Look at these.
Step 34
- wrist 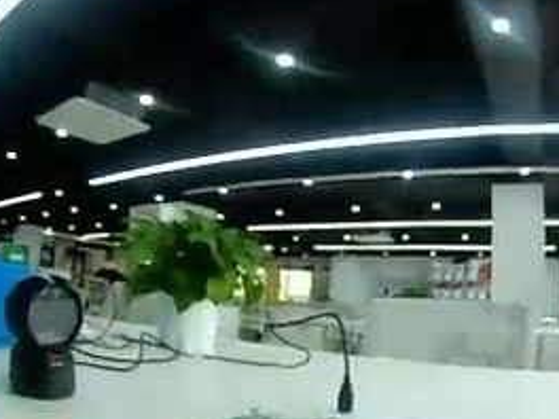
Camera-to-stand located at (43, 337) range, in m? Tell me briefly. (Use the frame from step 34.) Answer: Maybe 0.4 metres.
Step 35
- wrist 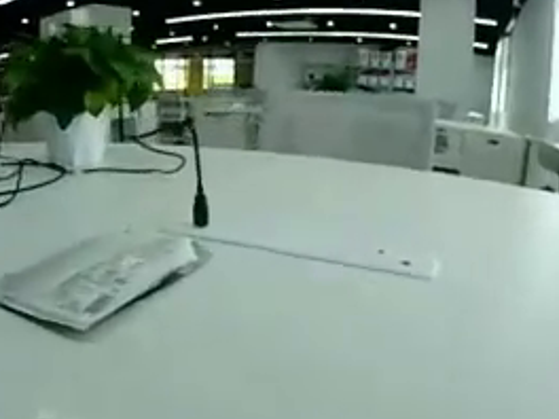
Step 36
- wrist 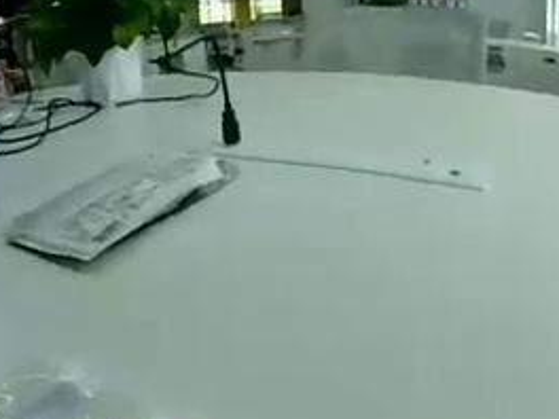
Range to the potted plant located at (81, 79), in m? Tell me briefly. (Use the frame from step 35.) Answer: Close to 0.8 metres.
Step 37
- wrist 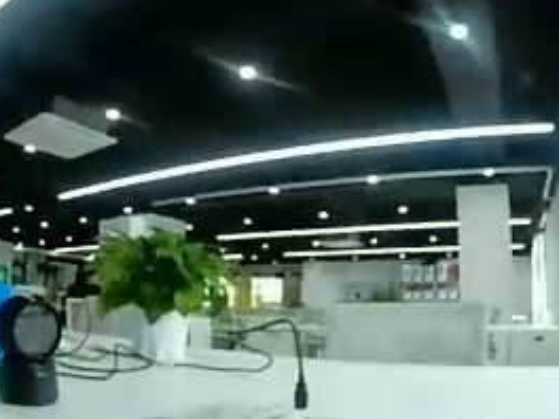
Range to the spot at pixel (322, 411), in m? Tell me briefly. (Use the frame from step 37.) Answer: Its depth is about 0.5 metres.
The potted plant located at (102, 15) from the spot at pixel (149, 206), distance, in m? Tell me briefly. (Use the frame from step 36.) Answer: Looks like 0.6 metres.
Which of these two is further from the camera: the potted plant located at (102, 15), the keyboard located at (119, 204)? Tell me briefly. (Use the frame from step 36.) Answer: The potted plant is further.
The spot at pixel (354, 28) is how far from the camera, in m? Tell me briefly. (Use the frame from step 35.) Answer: I'd say 5.2 metres.
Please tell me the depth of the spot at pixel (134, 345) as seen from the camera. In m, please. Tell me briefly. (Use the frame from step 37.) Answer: Somewhere near 1.0 metres.
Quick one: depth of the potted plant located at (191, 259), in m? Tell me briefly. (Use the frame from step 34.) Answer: It's roughly 0.9 metres from the lens.
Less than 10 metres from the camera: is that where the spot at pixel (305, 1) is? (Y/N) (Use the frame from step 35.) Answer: Y
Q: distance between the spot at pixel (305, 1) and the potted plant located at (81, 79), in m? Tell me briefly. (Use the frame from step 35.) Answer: That's roughly 5.1 metres.
